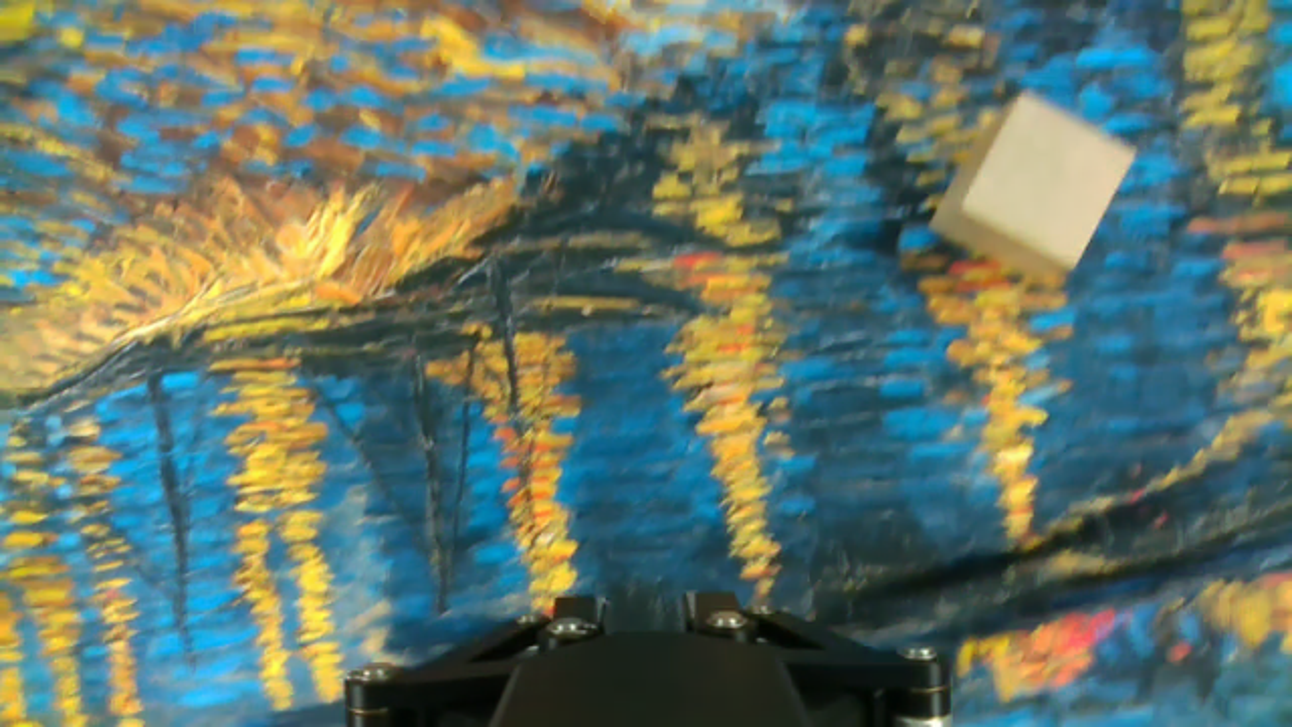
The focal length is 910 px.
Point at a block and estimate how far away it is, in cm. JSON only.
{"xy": [1042, 170], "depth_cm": 42.1}
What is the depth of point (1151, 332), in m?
0.477
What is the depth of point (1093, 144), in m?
0.420
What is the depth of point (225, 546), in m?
0.506
